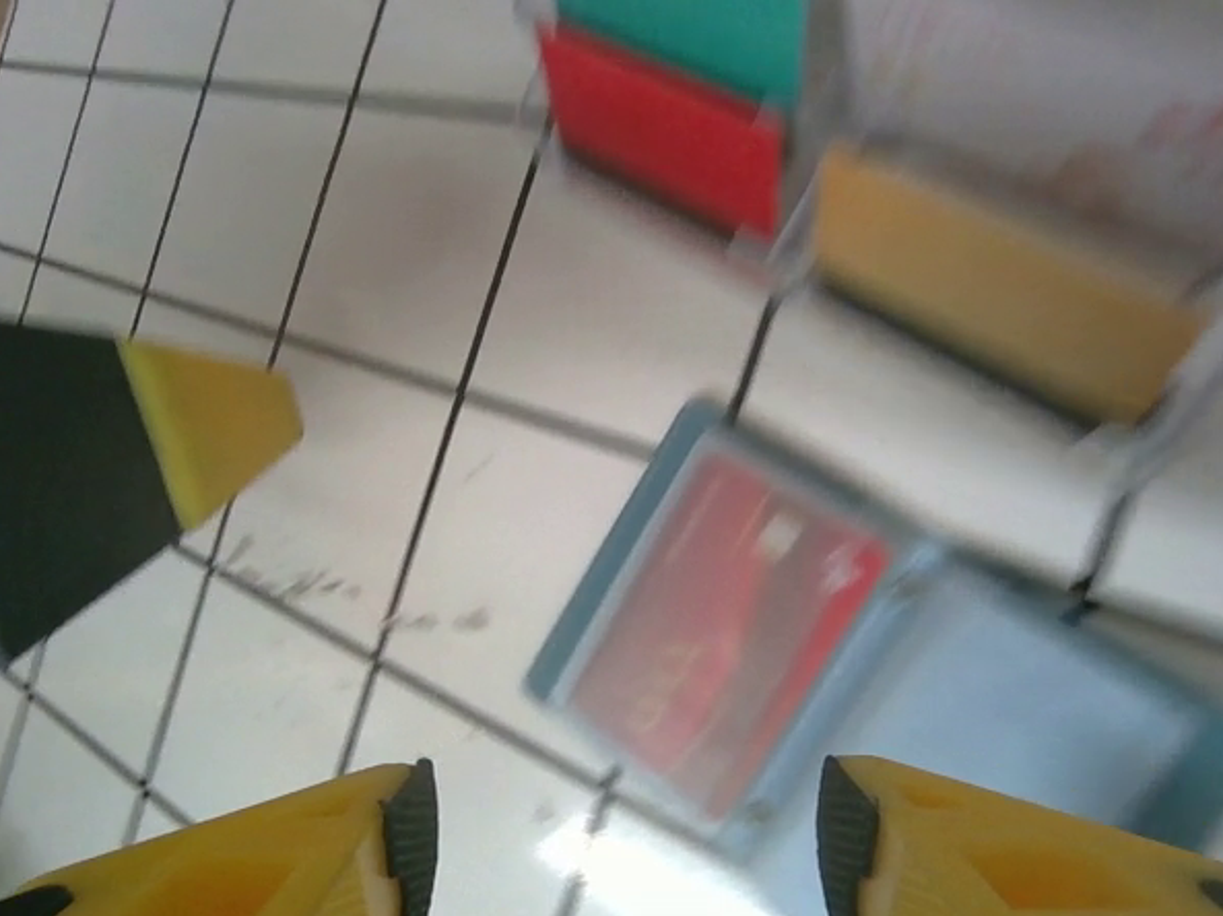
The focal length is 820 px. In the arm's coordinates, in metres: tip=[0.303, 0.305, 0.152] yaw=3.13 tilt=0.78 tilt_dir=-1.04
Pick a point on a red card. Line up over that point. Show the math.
Red card: pixel (753, 582)
Spot straight below the gripper: (850, 721)
Error right in the image ≈ -0.022 m
Error up in the image ≈ 0.036 m
Image right, in the arm's axes = (cos(yaw), sin(yaw)) = (cos(3.13), sin(3.13)) = (-1.000, 0.012)
Image up, in the arm's axes = (-sin(yaw), cos(yaw)) = (-0.012, -1.000)
Move = error right · image right + error up · image up = -0.022 · (-1.000, 0.012) + 0.036 · (-0.012, -1.000) = (0.022, -0.036) m
Target = tip + move = (0.303, 0.305) + (0.022, -0.036) = (0.325, 0.269) m
Length of the move = √(0.022² + (-0.036)²) = 0.042 m
Lined up to begin with (within 0.02 m)? 0.042 ≥ 0.02, so no
